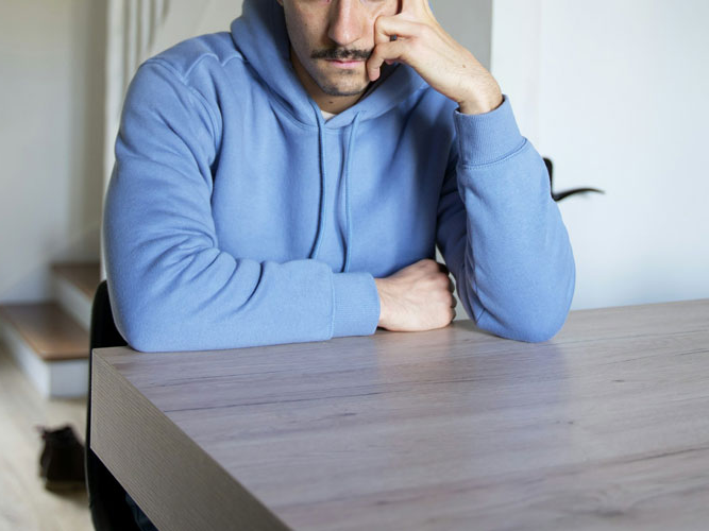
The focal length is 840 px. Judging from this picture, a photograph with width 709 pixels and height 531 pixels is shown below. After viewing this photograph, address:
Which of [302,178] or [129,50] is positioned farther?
[129,50]

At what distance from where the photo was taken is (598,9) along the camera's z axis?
6.25 feet

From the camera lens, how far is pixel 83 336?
3480 mm

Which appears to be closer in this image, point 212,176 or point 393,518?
point 393,518

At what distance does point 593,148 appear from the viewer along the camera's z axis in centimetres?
198

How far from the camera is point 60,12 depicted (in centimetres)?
400

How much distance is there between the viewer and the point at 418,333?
3.70 feet

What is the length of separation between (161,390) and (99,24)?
3.70 m

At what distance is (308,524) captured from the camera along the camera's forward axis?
0.51m

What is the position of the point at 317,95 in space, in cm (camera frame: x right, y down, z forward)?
(-6, -27, 131)

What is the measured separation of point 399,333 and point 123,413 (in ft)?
1.34

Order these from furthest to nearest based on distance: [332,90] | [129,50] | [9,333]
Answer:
[9,333] > [129,50] > [332,90]

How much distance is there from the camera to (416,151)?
1349 millimetres

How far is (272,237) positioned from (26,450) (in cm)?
177

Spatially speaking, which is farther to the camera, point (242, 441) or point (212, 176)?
point (212, 176)

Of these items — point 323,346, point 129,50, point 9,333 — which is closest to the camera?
point 323,346

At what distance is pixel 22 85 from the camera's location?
3.96 m

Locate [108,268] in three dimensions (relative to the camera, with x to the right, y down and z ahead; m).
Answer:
(-0.31, 0.00, 1.07)

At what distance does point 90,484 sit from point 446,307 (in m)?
0.54

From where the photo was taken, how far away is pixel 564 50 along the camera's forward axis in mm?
1886

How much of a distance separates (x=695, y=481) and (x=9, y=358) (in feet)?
11.9

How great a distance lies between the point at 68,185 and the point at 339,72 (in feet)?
10.5

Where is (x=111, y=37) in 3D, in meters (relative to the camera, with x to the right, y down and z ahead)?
(-0.87, -0.82, 3.02)
